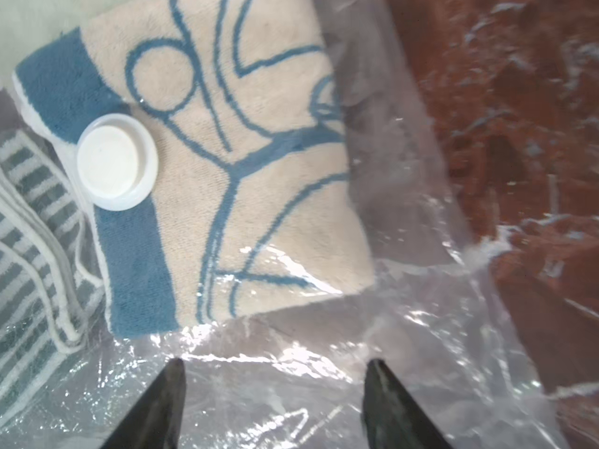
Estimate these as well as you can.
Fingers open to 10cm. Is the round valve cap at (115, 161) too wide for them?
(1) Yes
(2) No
2

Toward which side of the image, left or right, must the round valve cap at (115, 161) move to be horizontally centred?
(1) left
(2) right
2

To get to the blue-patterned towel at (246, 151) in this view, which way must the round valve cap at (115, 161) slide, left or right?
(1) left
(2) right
2

